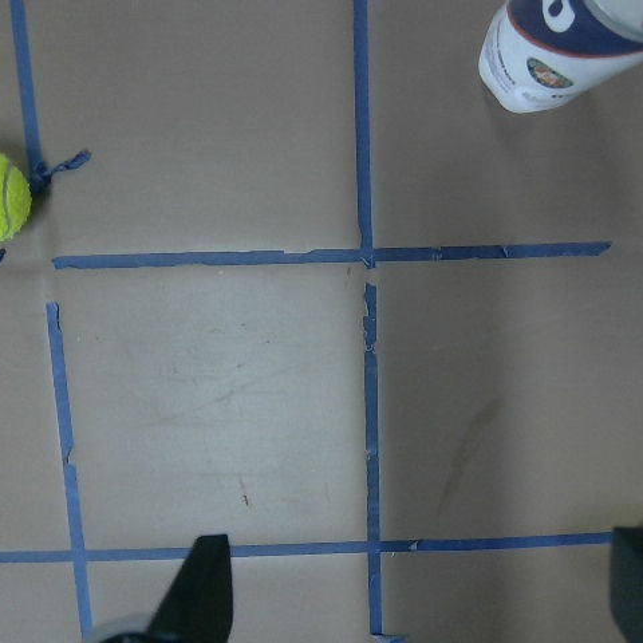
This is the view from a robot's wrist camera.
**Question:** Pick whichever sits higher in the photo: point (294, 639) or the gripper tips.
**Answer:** the gripper tips

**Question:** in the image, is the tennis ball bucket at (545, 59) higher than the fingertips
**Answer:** yes

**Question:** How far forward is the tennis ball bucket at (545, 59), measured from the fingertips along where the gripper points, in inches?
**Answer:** 7.4in

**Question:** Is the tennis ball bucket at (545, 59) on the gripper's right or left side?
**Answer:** right

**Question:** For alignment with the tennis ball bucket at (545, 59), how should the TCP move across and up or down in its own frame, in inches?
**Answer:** 3.1in right, 7.0in up

